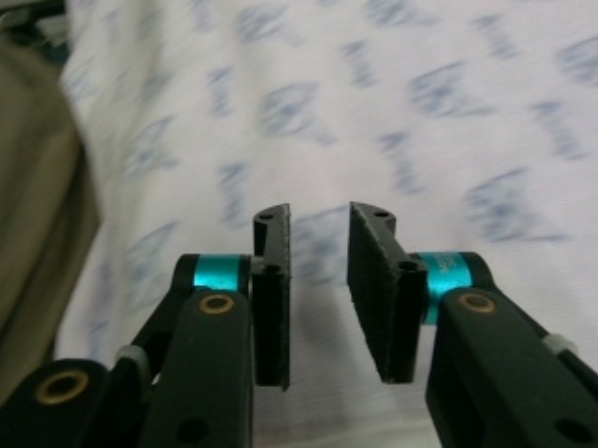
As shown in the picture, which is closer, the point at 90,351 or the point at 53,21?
the point at 90,351

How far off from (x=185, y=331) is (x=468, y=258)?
0.059m

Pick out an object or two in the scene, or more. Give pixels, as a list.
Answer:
- cloth (443, 112)

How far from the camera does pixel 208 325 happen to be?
0.212 ft

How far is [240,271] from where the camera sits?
8.4cm

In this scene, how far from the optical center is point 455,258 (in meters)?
0.087

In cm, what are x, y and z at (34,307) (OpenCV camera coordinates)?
(-13.1, 4.1, 19.2)

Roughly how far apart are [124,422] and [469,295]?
2.39 inches

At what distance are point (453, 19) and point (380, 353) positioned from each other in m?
0.163

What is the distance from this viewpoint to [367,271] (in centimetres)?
9.6

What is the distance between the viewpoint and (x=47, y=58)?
0.305 metres

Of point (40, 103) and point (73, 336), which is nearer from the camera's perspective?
point (73, 336)

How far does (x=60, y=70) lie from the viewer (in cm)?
28.9

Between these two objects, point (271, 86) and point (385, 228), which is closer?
point (385, 228)

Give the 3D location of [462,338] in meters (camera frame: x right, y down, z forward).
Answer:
(0.025, 0.018, 0.064)

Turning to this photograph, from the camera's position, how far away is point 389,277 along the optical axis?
0.268 ft

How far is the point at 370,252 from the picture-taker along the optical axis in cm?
9.4
